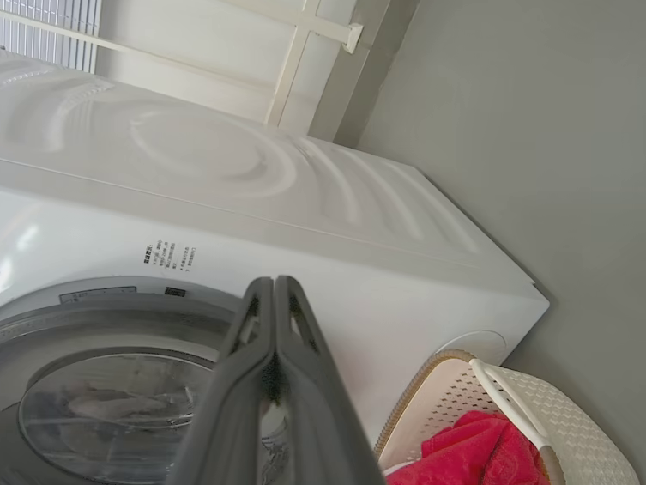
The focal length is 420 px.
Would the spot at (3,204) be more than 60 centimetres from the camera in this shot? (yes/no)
No
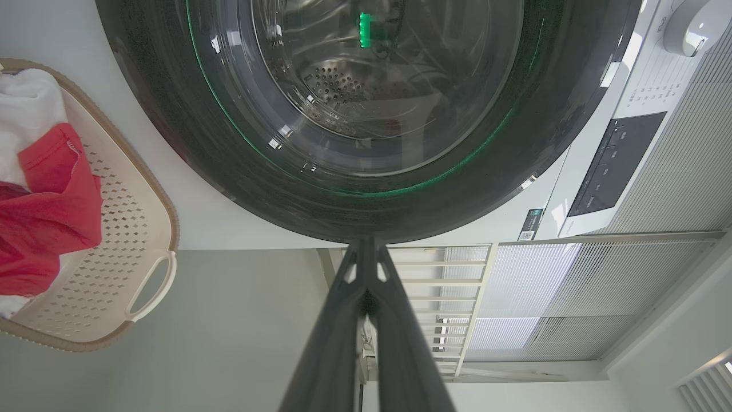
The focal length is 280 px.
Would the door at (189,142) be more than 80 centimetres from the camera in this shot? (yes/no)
No
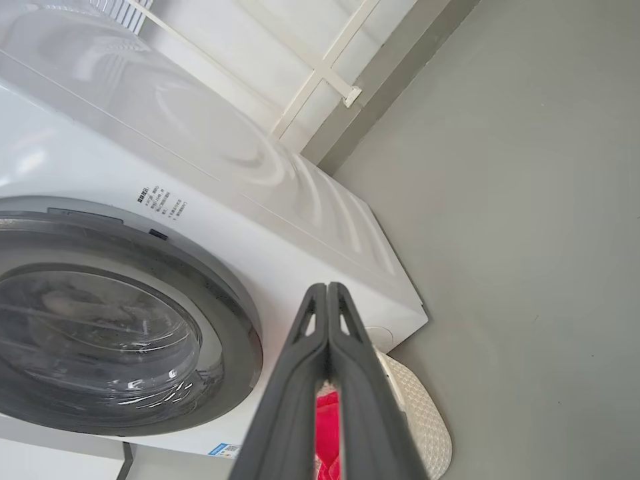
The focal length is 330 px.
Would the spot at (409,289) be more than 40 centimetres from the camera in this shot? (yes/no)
Yes
